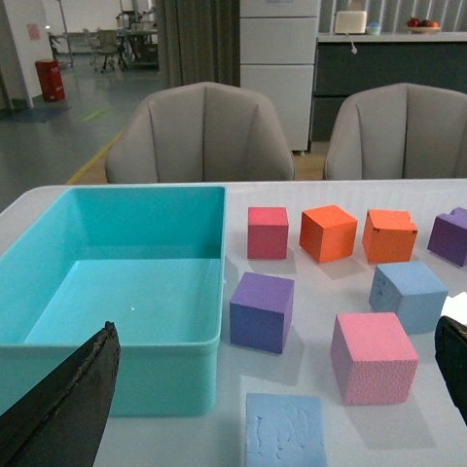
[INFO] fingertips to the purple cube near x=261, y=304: 30.2 cm
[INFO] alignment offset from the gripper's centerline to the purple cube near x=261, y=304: 2.2 cm right, 18.8 cm down
